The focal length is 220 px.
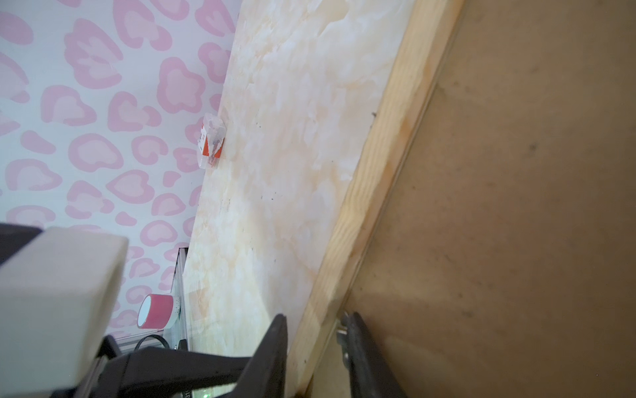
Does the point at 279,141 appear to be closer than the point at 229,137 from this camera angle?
Yes

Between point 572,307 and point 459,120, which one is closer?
point 572,307

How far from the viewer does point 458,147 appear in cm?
7.6

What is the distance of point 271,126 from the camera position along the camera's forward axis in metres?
0.209

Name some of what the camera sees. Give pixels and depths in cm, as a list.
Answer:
- red label (206, 151): 33.1 cm

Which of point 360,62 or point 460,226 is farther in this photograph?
point 360,62

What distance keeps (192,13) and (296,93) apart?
13.60 inches

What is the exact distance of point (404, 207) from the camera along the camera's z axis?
0.296 feet

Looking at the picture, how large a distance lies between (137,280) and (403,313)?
2.244ft

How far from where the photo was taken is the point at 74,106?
0.358 m

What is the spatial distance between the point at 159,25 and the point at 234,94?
19.1cm

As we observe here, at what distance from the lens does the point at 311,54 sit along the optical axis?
16.7cm

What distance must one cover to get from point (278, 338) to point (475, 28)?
12.0cm

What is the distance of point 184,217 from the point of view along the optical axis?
0.534 meters

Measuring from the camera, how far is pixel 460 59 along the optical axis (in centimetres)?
7.8

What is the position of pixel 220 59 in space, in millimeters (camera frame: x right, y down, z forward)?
(-181, -248, 421)

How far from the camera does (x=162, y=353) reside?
108mm

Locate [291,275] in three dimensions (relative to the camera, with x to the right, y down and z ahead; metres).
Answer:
(-0.018, 0.051, 0.161)
